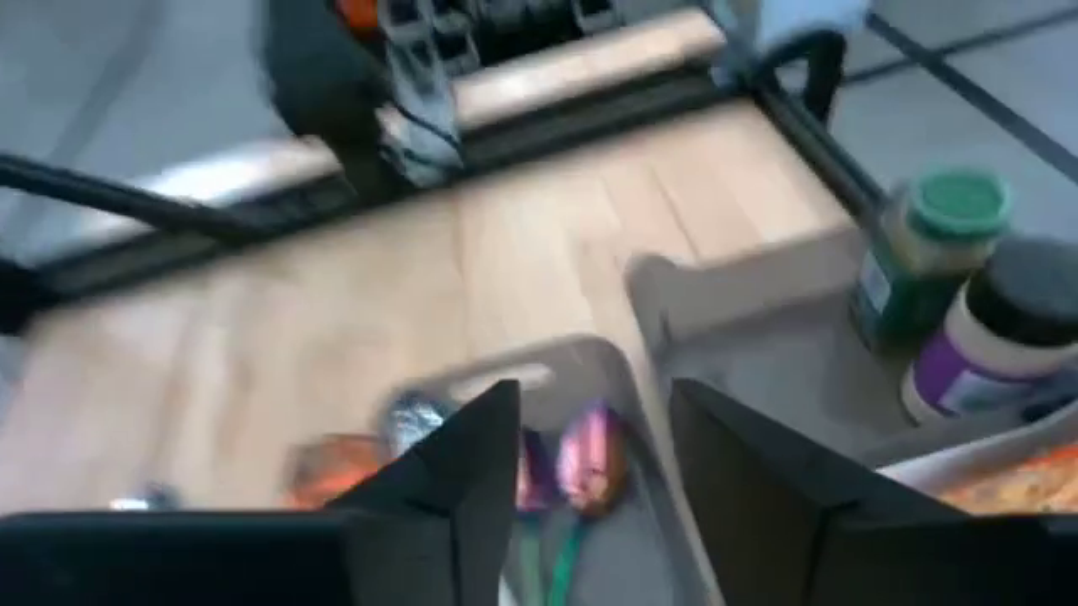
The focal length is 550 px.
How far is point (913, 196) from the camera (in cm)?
26.7
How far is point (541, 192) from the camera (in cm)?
49.5
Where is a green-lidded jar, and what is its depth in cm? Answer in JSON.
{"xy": [945, 219], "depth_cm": 25.6}
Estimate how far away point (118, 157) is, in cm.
242.9
